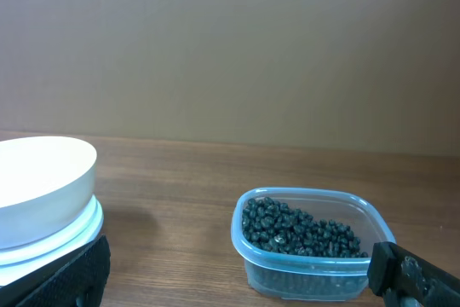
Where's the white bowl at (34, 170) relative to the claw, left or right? Left.
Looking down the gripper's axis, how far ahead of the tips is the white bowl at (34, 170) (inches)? 9.9in.
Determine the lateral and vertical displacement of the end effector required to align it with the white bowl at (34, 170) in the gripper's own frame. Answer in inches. Left by 11.2in and down by 4.1in.
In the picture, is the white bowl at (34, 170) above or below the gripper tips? Above.
